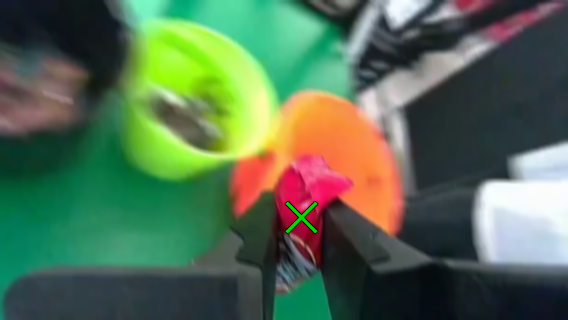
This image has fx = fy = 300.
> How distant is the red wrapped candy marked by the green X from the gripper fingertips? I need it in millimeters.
23 mm
